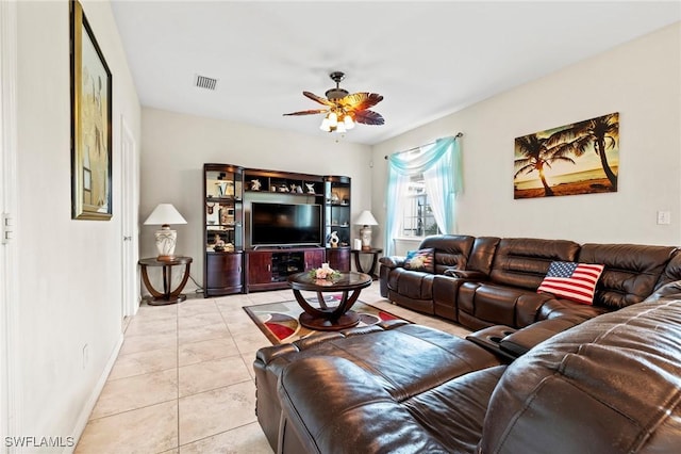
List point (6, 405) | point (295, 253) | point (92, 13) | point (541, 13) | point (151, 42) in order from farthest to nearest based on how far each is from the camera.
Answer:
point (295, 253), point (151, 42), point (541, 13), point (92, 13), point (6, 405)

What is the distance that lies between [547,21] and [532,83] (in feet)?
3.82

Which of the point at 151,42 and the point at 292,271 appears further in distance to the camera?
the point at 292,271

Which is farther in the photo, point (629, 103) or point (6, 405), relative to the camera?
point (629, 103)

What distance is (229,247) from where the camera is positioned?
474cm

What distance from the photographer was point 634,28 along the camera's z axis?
8.48 feet

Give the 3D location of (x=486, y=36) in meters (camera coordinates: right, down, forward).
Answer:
(1.27, -1.65, 2.69)

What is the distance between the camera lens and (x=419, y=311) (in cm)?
376

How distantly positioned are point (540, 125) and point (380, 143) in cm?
309

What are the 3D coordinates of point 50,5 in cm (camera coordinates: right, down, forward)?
(-122, -93, 131)

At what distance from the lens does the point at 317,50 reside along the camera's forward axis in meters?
2.91

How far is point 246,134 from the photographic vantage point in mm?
5180

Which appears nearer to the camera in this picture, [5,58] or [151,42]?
[5,58]

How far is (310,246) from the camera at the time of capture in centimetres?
548

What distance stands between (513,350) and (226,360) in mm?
2083

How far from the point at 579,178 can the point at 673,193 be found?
700 millimetres

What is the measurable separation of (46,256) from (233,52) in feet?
8.11

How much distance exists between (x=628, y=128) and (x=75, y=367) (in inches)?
175

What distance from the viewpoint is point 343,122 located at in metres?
3.30

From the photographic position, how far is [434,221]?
16.5ft

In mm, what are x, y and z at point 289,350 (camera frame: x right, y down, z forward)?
(-252, 613, 1549)

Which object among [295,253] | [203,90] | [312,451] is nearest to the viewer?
[312,451]

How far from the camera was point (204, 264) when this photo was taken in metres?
4.51
